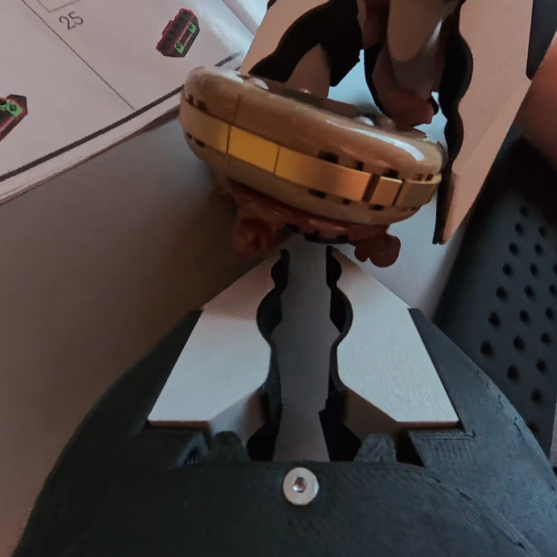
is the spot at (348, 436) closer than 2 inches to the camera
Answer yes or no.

No.

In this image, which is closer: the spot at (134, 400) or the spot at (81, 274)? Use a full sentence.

Of the two, the spot at (134, 400) and the spot at (81, 274), the one nearest the camera is the spot at (134, 400).

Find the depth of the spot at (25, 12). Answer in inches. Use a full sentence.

From the look of it, the spot at (25, 12) is 5.8 inches from the camera.

